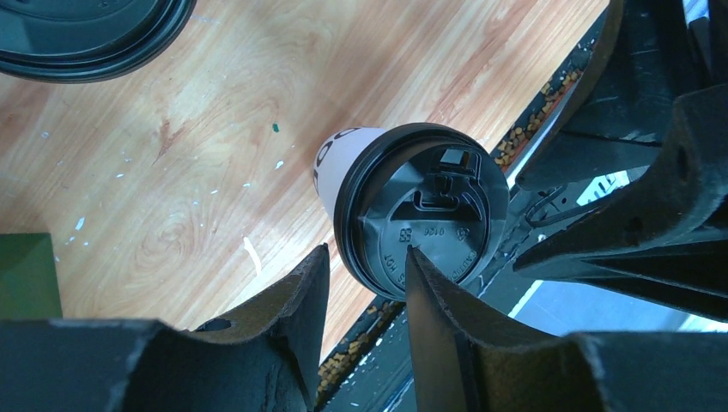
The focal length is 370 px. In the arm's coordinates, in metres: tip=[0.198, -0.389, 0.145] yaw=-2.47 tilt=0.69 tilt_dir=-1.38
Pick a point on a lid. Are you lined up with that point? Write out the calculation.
Lid: pixel (426, 202)
Spot straight below the gripper: (353, 238)
Gap right in the image ≈ 0.033 m
Gap up in the image ≈ 0.016 m
Image right, in the arm's axes = (cos(yaw), sin(yaw)) = (cos(-2.47), sin(-2.47)) = (-0.783, -0.622)
Image up, in the arm's axes = (-sin(yaw), cos(yaw)) = (0.622, -0.783)
Move = gap right * image right + gap up * image up = 0.033 * (-0.783, -0.622) + 0.016 * (0.622, -0.783) = (-0.016, -0.033) m
Target = tip + move = (0.198, -0.389) + (-0.016, -0.033) = (0.182, -0.422) m
Distance to move = sqrt((-0.016)^2 + (-0.033)^2) = 0.037 m
Lined up (within 0.02 m)? 0.037 >= 0.02, so no
